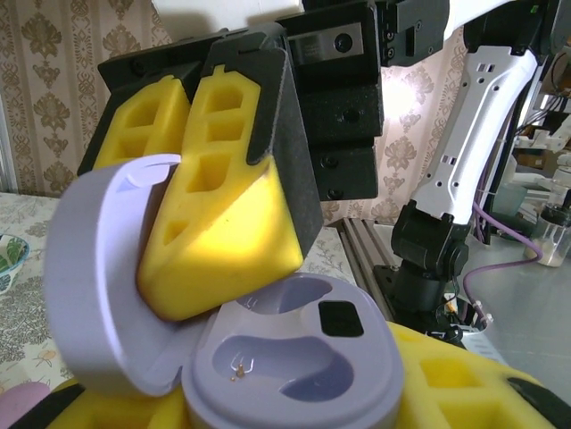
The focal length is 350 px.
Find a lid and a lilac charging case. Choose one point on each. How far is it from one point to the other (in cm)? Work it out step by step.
Lid: pixel (89, 268), depth ≈ 5.0 cm
Lilac charging case: pixel (303, 357), depth ≈ 6.4 cm
Offset in the image plane ≈ 3.7 cm
Depth offset = 6.4 − 5.0 = 1.4 cm
Distance = √(offset in the image plane² + depth offset²) = √(3.7² + 1.4²) = 4.0 cm
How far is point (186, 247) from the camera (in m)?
0.066
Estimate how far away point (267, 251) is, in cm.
8.0
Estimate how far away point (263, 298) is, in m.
0.083
